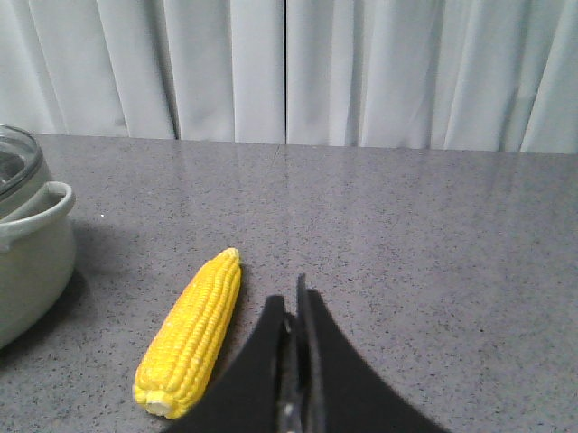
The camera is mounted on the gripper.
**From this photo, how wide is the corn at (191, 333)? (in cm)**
Just about 4.9 cm.

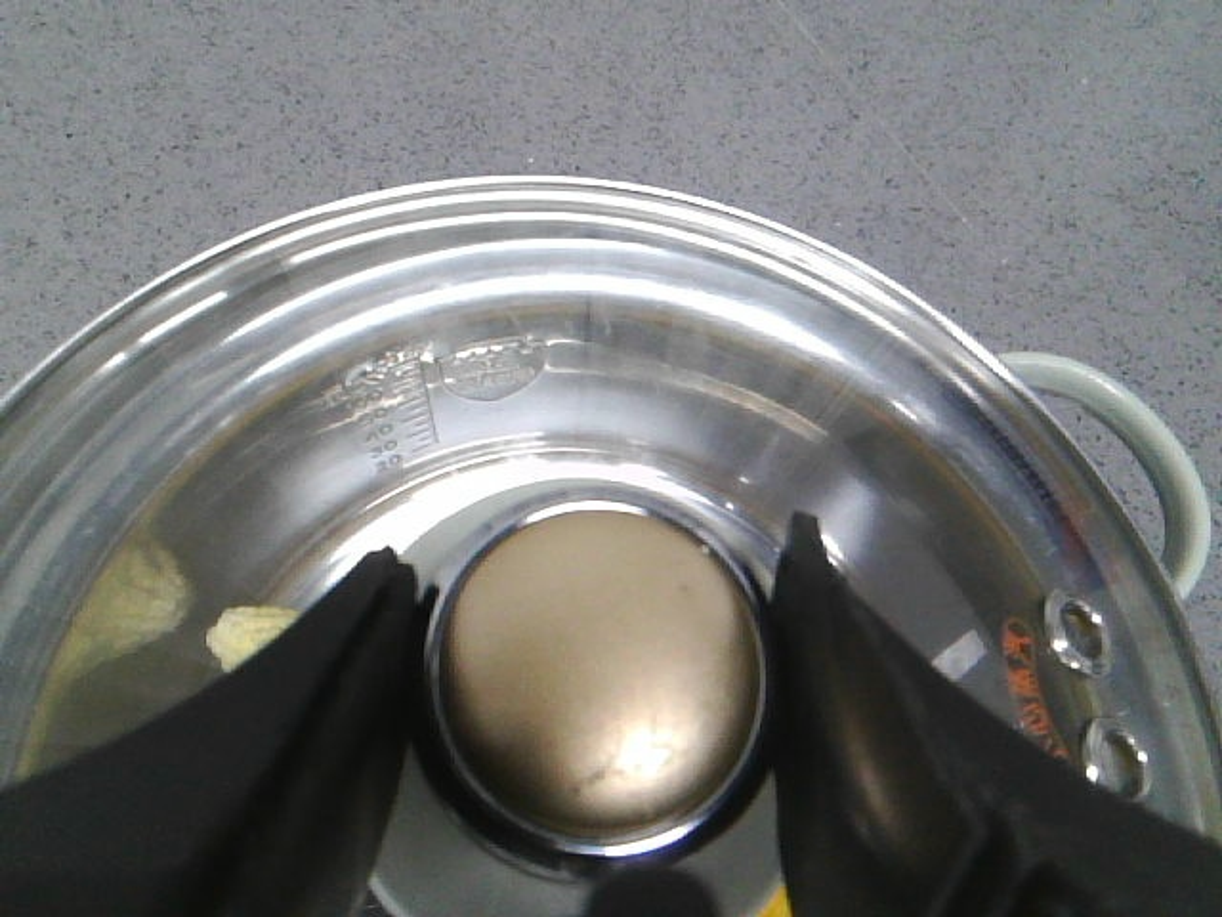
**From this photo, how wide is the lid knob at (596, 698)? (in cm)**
Just about 3.7 cm.

